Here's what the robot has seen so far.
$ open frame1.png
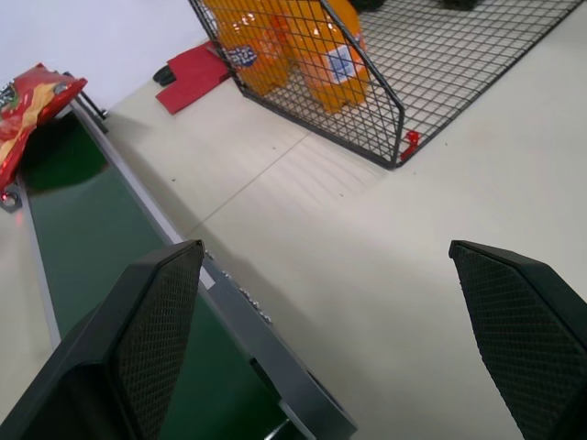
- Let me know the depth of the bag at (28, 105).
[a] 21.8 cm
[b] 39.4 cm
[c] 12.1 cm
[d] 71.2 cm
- b
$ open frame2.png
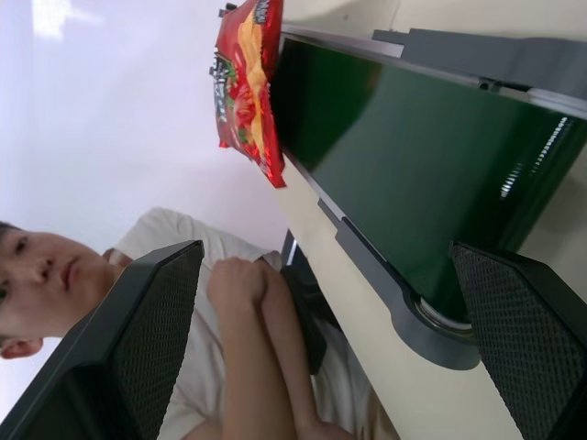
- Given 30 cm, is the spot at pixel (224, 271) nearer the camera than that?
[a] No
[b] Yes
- a
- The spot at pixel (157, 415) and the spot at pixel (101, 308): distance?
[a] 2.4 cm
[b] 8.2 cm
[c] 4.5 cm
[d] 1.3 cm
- a
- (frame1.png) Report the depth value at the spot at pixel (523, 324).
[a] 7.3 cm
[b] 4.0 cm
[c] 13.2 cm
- a
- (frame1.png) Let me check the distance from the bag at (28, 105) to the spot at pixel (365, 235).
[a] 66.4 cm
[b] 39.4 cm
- b
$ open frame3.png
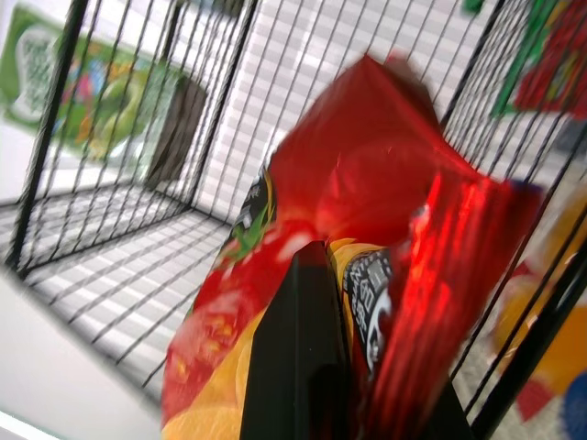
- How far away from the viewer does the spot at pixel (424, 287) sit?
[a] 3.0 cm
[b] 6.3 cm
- b
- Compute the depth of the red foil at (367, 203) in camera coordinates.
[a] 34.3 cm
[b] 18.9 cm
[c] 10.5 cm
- c
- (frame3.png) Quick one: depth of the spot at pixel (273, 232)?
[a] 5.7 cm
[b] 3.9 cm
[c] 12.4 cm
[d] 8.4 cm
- c
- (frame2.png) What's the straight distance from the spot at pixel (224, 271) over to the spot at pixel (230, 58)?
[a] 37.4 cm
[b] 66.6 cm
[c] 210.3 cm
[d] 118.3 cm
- a
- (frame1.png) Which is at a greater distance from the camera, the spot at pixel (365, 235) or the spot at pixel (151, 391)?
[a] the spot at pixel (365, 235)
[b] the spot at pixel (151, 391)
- a
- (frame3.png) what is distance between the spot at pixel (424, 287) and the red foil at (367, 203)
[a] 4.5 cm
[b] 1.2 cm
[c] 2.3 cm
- a
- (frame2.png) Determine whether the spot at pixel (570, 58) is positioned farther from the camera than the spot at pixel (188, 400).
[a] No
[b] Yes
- a
